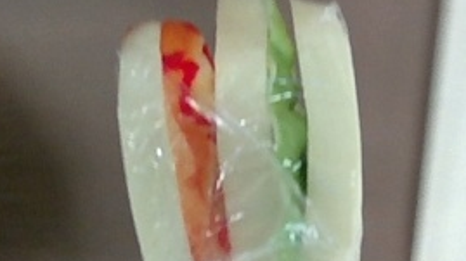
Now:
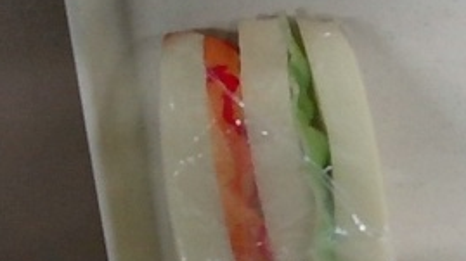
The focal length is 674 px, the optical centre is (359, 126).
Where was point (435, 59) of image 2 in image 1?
out of view
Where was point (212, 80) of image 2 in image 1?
moved
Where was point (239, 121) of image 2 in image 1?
moved
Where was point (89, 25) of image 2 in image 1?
out of view
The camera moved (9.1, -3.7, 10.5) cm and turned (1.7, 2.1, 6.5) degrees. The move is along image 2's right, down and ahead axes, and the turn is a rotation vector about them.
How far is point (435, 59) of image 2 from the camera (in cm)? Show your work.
In image 1: out of view, so can't triangulate
Estimated depth ≈ 18.5 cm
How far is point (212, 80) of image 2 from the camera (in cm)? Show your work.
In image 1: it moved, so can't triangulate
Estimated depth ≈ 16.5 cm
